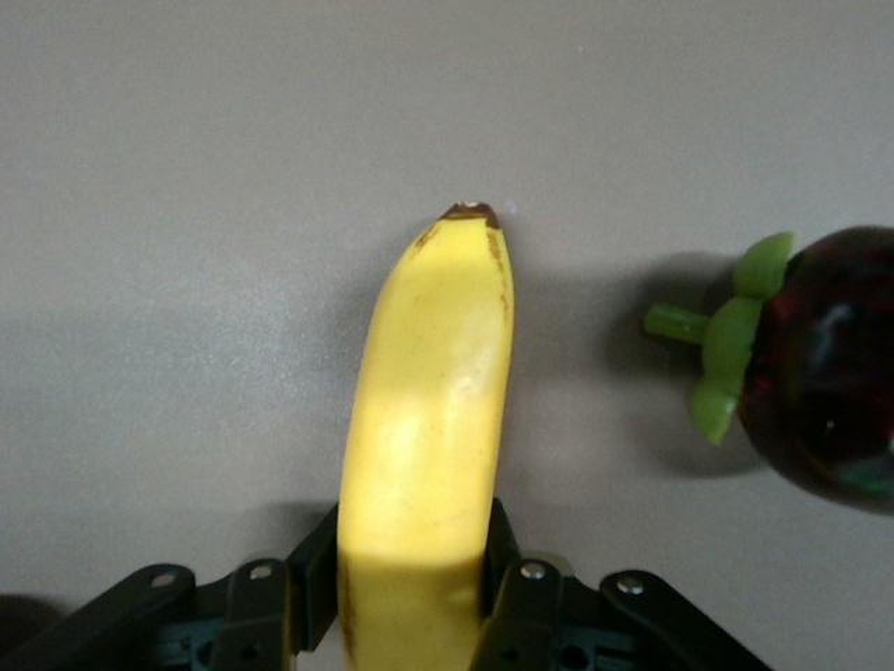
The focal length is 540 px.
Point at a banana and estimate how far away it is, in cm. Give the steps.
Location: (426, 418)
Opposite edges: (350, 429), (497, 445)
Apparent size = sqrt((497 - 350)^2 + (445 - 429)^2) = 148 px
True size ≈ 3.5 cm
Depth = focal length * true size / apparent size = 540 * 3.5 / 148 = 12.8 cm
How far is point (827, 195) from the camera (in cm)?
15.2
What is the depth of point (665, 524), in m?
0.15
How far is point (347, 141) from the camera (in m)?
0.16
